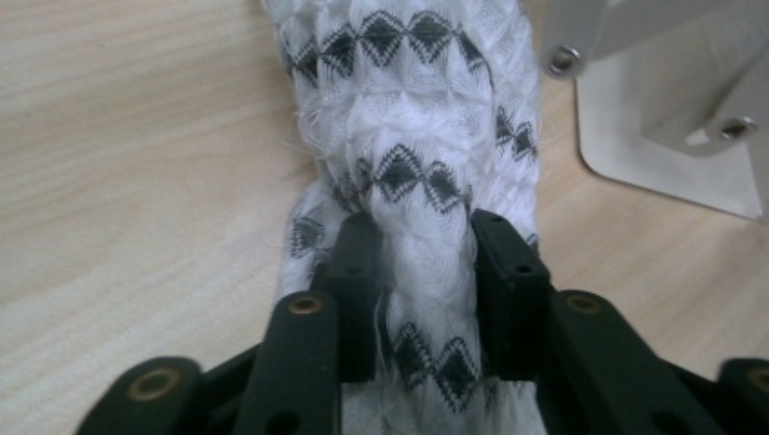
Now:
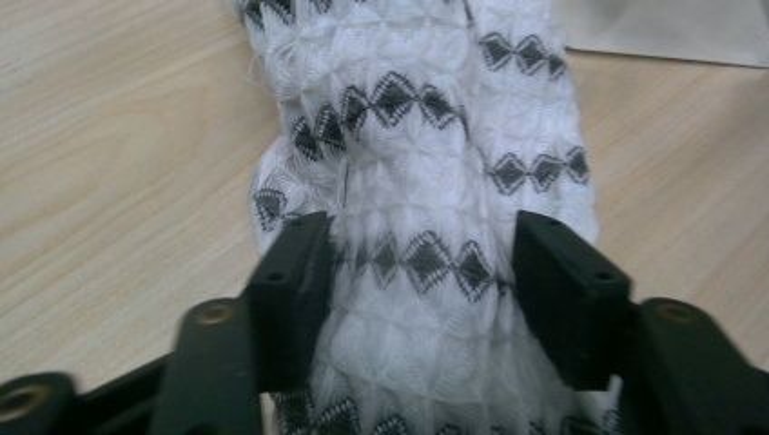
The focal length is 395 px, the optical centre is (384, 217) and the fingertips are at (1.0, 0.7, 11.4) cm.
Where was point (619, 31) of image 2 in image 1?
[639, 164]
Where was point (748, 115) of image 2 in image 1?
[733, 262]
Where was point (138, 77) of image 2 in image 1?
[162, 130]
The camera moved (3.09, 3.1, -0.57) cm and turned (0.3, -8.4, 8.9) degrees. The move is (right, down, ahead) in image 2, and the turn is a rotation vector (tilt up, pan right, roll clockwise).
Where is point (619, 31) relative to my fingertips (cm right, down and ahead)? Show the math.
In image 1: (639, 164)
Lens distortion: small
With the camera's turn undone = (639, 164) rotated by (-0.3, 8.4, -8.9) degrees = (717, 112)
Disparity in x = 717 - 619 = 98 px
Pixels from centre = 717 - 384 = 333 px
Depth = (focal length * move right - pixels from centre * move ahead) / disparity = (395 * 3.09 - 333 * (-0.57)) / 98 = (1220.55 - (-189.81)) / 98 = 1410.36 / 98 = 14.4 cm
Right of the camera ≈ 8.7 cm
Down from the camera ≈ -6.9 cm
From the fingertips = (right, down, depth) - fingertips = (8.7, -6.9, 14.4) - (1.0, 0.7, 11.4) = (7.7, -7.6, 3.0) cm
Between the fingers? no
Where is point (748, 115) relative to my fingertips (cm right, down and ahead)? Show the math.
In image 1: (733, 262)
Lens distortion: small
With the camera's turn undone = (733, 262) rotated by (-0.3, 8.4, -8.9) degrees = (856, 203)
Disparity in x = 856 - 748 = 108 px
Pixels from centre = 856 - 384 = 472 px
Depth = (focal length * move right - pixels from centre * move ahead) / disparity = (395 * 3.09 - 472 * (-0.57)) / 108 = (1220.55 - (-269.04)) / 108 = 1489.59 / 108 = 13.8 cm
Right of the camera = (x - centre x) * depth / focal length = (748 - 384) * 13.8 / 395 = 12.7 cm
Down from the camera = (y - centre y) * depth / focal length = (115 - 217) * 13.8 / 395 = -3.6 cm
From the fingertips = (right, down, depth) - fingertips = (12.7, -3.6, 13.8) - (1.0, 0.7, 11.4) = (11.7, -4.3, 2.4) cm
Between the fingers? no
